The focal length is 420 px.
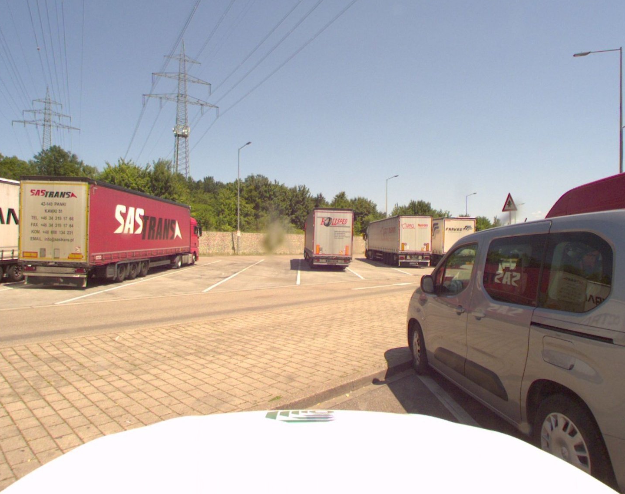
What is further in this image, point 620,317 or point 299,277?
point 299,277

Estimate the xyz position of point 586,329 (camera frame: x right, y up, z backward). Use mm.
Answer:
(1508, -452, -2408)

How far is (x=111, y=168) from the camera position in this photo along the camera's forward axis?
4277cm

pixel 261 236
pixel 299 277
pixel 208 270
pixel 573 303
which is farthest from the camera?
pixel 261 236

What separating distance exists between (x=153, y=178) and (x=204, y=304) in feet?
120

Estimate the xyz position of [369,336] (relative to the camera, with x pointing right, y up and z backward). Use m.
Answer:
(0.91, -1.45, -6.95)

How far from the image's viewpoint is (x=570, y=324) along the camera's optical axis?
2.56 m

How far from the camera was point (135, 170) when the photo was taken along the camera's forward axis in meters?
44.3

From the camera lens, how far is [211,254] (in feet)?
151

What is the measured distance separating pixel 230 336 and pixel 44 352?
2.60 metres

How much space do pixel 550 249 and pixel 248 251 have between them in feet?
156

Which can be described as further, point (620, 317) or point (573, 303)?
point (573, 303)

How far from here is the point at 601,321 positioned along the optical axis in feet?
7.54

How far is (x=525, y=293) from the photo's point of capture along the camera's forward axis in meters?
3.06

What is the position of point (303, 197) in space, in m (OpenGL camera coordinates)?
(-1.61, 7.18, -61.58)

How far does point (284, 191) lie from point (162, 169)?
62.3ft

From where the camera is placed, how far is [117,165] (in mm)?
43888

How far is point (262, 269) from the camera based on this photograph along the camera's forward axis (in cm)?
2721

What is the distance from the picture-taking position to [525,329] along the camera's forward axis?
2978 millimetres

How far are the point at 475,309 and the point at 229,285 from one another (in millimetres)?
14776

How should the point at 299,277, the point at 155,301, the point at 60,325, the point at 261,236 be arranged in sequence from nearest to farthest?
the point at 60,325 → the point at 155,301 → the point at 299,277 → the point at 261,236

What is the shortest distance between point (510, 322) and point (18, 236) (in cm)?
1912
